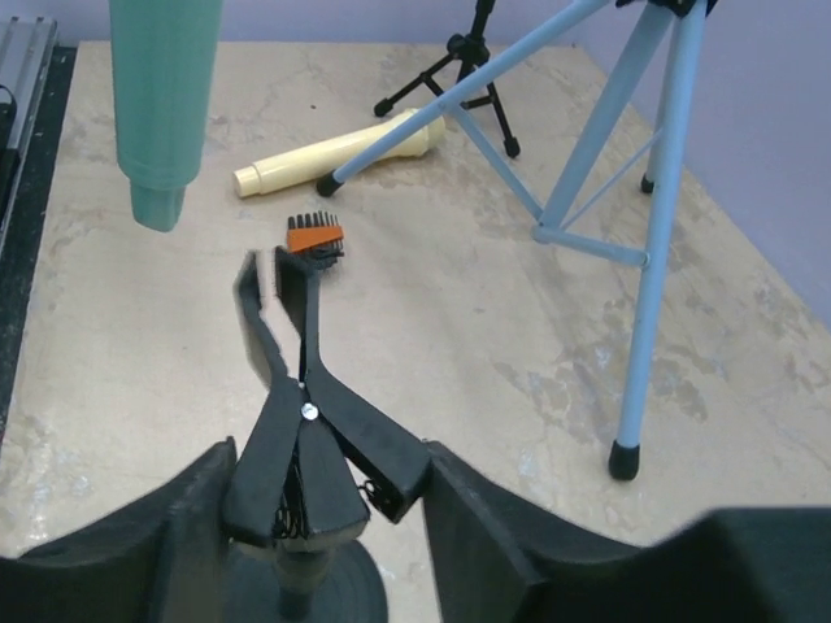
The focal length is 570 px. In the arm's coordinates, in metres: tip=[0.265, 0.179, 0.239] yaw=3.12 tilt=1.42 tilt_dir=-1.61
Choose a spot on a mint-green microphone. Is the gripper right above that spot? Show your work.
Mint-green microphone: pixel (161, 29)
Going straight down, the gripper lands at: (329, 457)
Gap right in the picture ≈ -0.054 m
Gap up in the picture ≈ 0.105 m
Picture right, in the arm's axes = (cos(yaw), sin(yaw)) = (cos(3.12), sin(3.12)) = (-1.000, 0.022)
Picture up, in the arm's axes = (-sin(yaw), cos(yaw)) = (-0.022, -1.000)
Move = gap right × picture right + gap up × picture up = -0.054 × (-1.000, 0.022) + 0.105 × (-0.022, -1.000) = (0.052, -0.106) m
Target = tip + move = (0.265, 0.179) + (0.052, -0.106) = (0.317, 0.073) m
Distance to move = √(0.052² + (-0.106)²) = 0.118 m
Lined up (within 0.02 m)? 0.118 ≥ 0.02, so no
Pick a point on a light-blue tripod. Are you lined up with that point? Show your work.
Light-blue tripod: pixel (597, 129)
Going straight down, the gripper lands at: (329, 457)
Gap right in the picture ≈ 0.208 m
Gap up in the picture ≈ 0.303 m
Picture right, in the arm's axes = (cos(yaw), sin(yaw)) = (cos(3.12), sin(3.12)) = (-1.000, 0.022)
Picture up, in the arm's axes = (-sin(yaw), cos(yaw)) = (-0.022, -1.000)
Move = gap right × picture right + gap up × picture up = 0.208 × (-1.000, 0.022) + 0.303 × (-0.022, -1.000) = (-0.215, -0.298) m
Target = tip + move = (0.265, 0.179) + (-0.215, -0.298) = (0.050, -0.119) m
Distance to move = √((-0.215)² + (-0.298)²) = 0.367 m
Lined up (within 0.02 m)? 0.367 ≥ 0.02, so no
